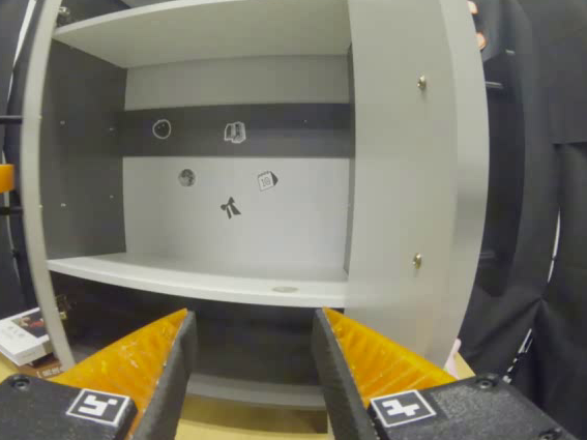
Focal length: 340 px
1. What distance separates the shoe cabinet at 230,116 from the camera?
0.611m
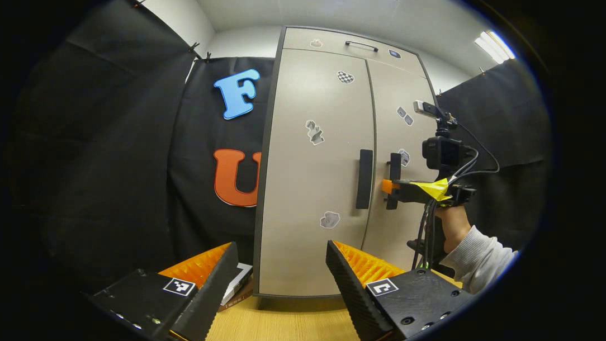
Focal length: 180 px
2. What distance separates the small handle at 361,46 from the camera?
0.424m
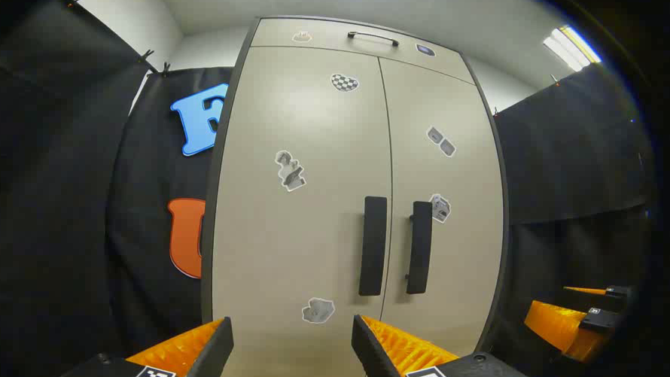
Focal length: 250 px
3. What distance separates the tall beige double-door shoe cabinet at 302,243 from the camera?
0.311m
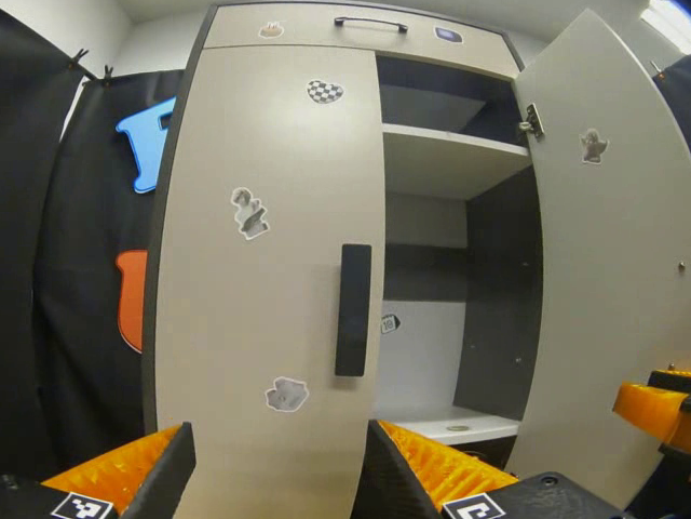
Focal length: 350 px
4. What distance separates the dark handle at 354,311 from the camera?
0.329m
